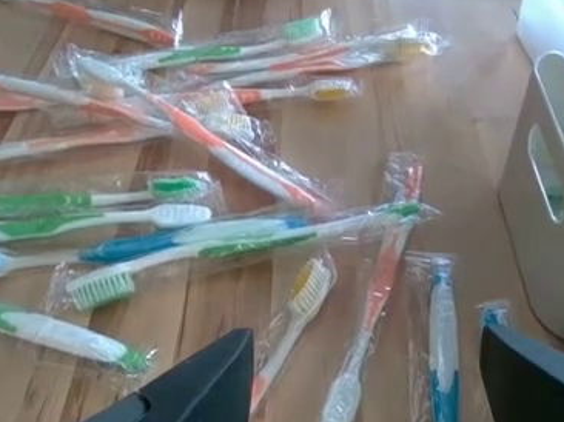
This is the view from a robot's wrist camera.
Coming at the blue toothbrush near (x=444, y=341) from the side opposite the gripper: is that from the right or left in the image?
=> right
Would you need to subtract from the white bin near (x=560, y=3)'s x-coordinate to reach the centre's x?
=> yes
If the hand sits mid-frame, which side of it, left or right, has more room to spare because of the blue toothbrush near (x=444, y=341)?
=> left
